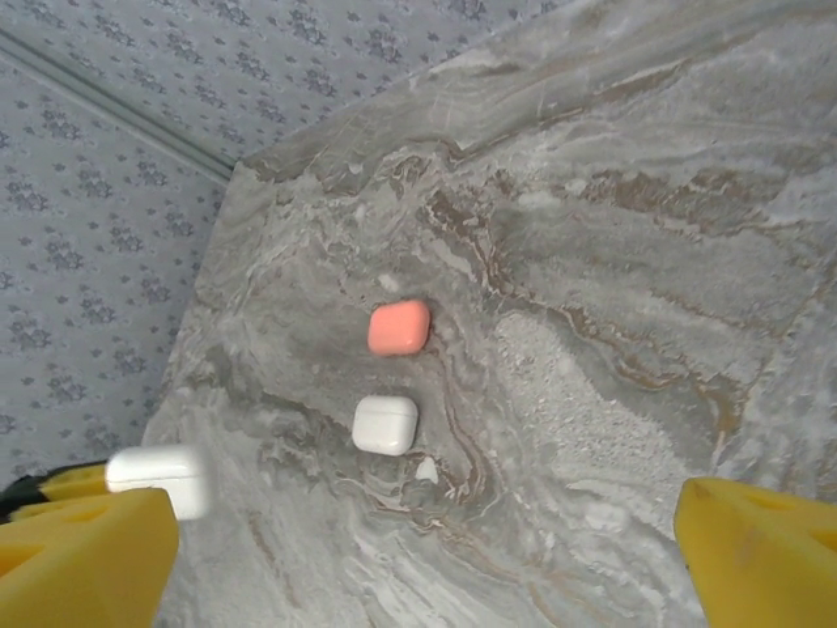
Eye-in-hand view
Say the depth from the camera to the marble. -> Approx. 0.357 metres.
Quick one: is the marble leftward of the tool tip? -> No.
